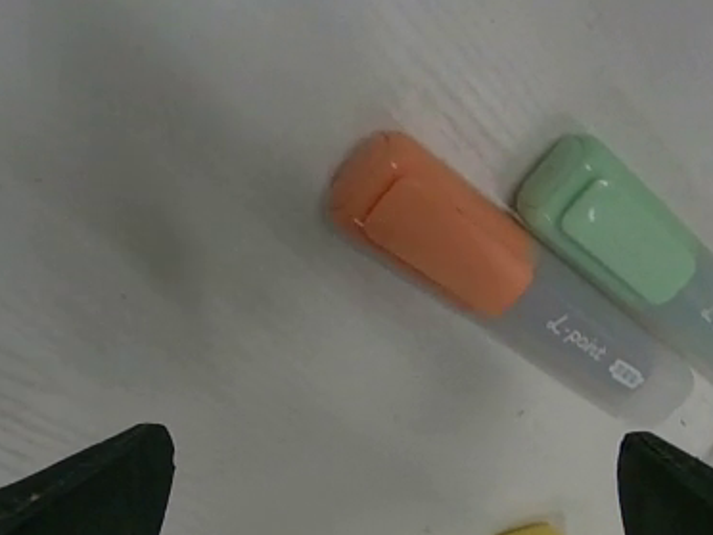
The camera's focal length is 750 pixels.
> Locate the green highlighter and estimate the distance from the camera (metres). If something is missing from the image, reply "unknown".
(637, 250), 0.174 m
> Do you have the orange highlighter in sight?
Yep
